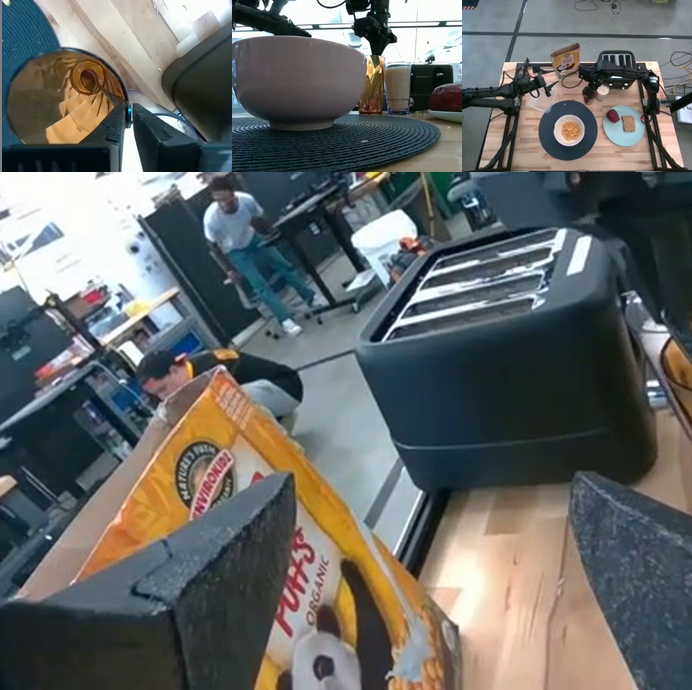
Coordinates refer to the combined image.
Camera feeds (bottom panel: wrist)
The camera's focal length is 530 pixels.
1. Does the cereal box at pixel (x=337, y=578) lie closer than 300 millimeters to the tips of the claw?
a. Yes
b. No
a. Yes
